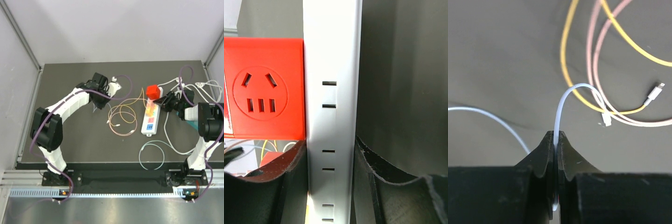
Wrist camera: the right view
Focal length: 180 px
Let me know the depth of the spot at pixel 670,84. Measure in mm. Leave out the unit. 208
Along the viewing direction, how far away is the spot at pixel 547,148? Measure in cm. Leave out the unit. 10.4
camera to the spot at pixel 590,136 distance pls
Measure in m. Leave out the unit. 0.238
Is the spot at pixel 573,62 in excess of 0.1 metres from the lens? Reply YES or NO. YES.
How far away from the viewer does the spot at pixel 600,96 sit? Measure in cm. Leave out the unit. 21.3
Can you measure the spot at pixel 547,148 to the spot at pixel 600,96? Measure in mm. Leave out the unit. 127
